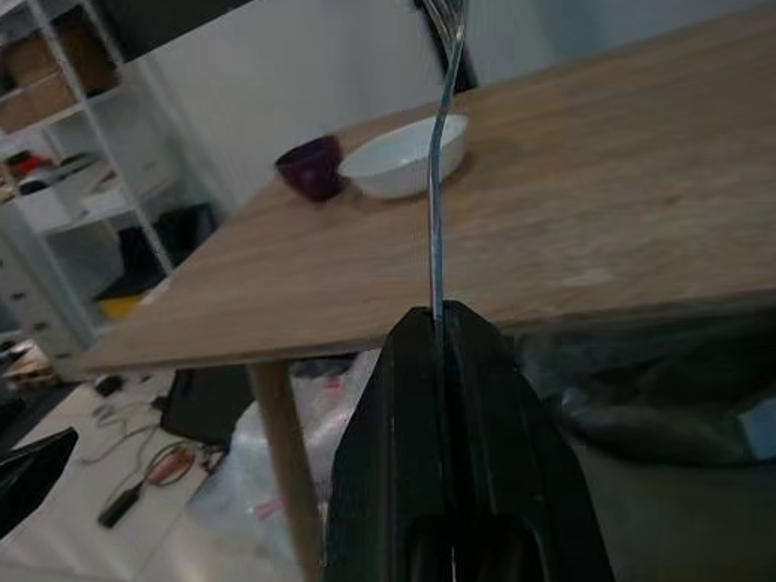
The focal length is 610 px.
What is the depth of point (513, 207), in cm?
51.6
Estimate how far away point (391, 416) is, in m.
0.081
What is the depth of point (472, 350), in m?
0.086
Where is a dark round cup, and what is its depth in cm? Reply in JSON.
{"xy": [307, 167], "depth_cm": 71.7}
